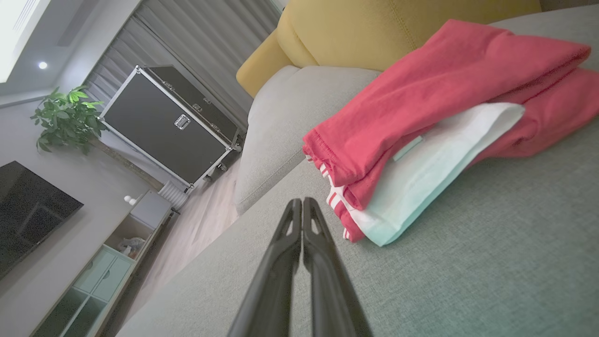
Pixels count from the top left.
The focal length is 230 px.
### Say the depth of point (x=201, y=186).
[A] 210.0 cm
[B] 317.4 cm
[B]

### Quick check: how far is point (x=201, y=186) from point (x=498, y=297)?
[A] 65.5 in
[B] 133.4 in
[B]

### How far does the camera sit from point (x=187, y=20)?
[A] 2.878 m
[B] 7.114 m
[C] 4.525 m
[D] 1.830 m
[A]

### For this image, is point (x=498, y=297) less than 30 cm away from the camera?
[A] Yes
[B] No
[A]

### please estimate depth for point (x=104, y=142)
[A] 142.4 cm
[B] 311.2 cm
[B]

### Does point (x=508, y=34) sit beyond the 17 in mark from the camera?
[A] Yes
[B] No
[B]

